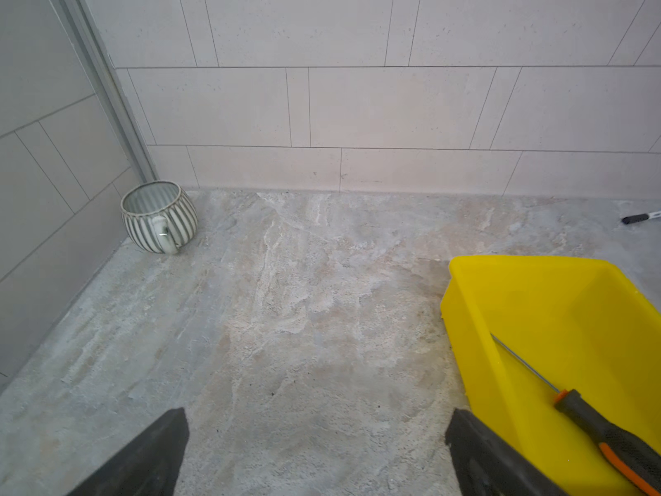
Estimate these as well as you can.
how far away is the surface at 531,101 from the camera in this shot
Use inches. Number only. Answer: 18.4
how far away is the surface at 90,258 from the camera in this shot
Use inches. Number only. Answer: 16.1
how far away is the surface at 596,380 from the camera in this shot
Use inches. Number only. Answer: 11.7
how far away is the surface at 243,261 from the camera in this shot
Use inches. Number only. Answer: 16.0
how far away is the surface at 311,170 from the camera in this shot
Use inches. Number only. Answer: 21.3
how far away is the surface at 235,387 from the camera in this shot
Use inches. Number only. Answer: 11.1
